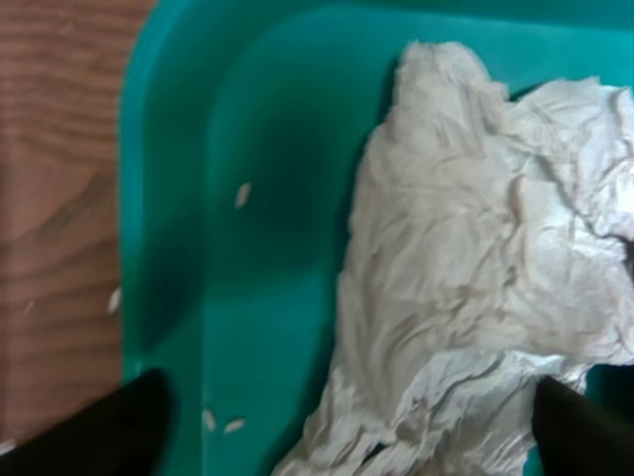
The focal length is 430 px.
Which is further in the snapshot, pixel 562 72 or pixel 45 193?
pixel 45 193

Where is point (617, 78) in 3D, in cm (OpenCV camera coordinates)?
(7.3, -3.9, 9.8)

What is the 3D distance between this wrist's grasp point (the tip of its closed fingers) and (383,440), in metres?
0.017

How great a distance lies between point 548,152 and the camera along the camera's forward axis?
0.091 metres

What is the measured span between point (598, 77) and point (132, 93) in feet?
0.359

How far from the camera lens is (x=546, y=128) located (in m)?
0.092

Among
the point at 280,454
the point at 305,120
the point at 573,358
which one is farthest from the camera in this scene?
the point at 280,454

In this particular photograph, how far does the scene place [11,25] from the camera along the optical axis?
0.111 meters

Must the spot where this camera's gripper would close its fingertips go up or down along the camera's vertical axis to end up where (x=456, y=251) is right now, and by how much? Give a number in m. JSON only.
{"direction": "up", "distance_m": 0.031}

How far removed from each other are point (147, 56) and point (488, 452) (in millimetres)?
115

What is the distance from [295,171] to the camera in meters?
0.112

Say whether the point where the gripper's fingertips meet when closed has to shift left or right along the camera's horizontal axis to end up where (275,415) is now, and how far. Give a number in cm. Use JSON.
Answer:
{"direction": "left", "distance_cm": 1.9}

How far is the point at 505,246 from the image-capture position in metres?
0.089

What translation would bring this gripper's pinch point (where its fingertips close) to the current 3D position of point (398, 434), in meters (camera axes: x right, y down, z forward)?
(0.012, 0.011, 0.003)

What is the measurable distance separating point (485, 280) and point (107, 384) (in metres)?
0.113

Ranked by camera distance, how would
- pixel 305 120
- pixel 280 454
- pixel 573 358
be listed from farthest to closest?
pixel 280 454
pixel 305 120
pixel 573 358

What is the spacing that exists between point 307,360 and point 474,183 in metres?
0.067

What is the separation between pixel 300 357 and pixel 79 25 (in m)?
0.102

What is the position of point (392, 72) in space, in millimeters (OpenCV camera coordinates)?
(19, -41, 104)

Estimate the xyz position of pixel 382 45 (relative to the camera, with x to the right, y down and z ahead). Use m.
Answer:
(0.016, -0.046, 0.103)

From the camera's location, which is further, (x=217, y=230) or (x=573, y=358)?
(x=217, y=230)

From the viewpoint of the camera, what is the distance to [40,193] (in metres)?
0.121

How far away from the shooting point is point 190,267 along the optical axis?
11.7cm

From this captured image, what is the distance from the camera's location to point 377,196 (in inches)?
3.87

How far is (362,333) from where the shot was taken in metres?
0.098

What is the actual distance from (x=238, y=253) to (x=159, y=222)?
22mm
